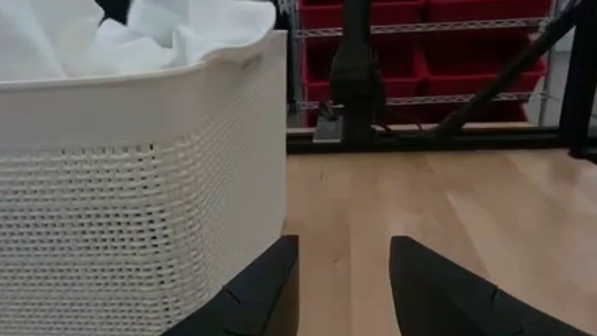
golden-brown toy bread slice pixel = not in the image
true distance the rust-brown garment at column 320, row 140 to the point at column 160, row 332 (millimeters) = not in this picture
